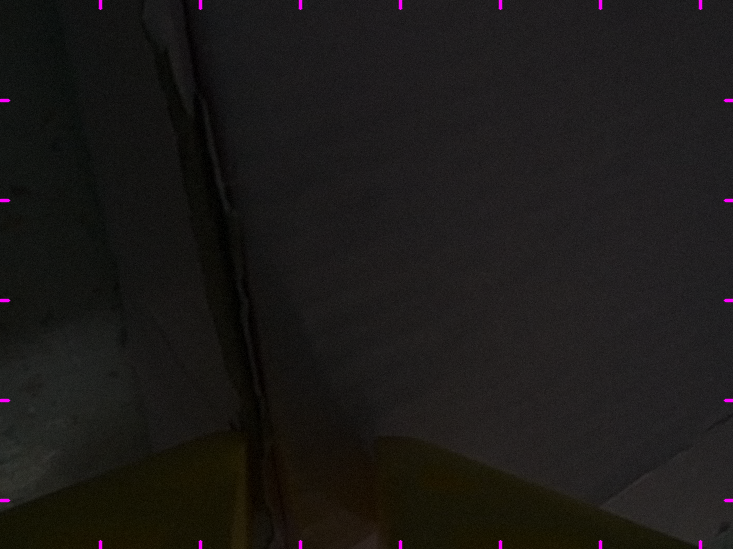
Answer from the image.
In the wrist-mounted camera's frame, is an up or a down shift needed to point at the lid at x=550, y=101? up
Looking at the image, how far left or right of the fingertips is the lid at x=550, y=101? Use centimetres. right by 2.9cm
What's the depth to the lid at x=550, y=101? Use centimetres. 10.0cm
